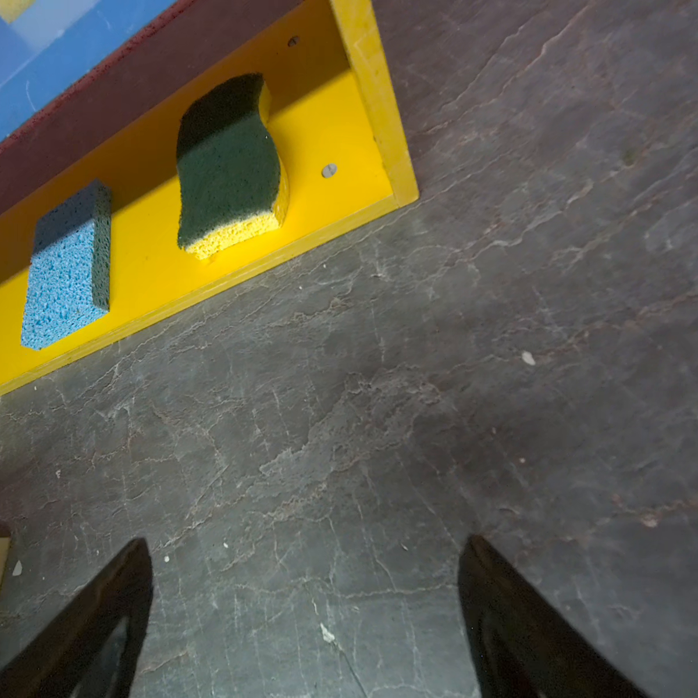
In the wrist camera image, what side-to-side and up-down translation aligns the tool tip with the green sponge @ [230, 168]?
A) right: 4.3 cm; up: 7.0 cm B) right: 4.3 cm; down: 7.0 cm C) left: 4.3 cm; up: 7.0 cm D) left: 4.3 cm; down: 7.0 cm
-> C)
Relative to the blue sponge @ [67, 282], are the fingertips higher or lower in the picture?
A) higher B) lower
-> B)
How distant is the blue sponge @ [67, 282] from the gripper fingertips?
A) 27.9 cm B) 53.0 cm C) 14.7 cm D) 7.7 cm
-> A)
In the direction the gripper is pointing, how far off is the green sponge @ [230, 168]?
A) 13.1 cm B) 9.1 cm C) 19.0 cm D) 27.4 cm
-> C)
